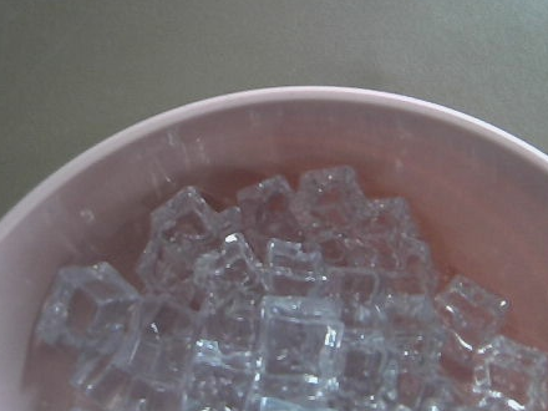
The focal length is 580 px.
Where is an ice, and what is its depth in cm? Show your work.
Pixel: (472, 313)
Endpoints: (443, 354), (482, 287)
Size in pixels = √((482 − 443)² + (354 − 287)²) = 78 px
True size ≈ 2.6 cm
Depth = focal length × true size ÷ size in pixels = 580 × 2.6 ÷ 78 = 19.3 cm
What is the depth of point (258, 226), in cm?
19.7
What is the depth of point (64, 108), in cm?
23.8
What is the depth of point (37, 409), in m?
0.19
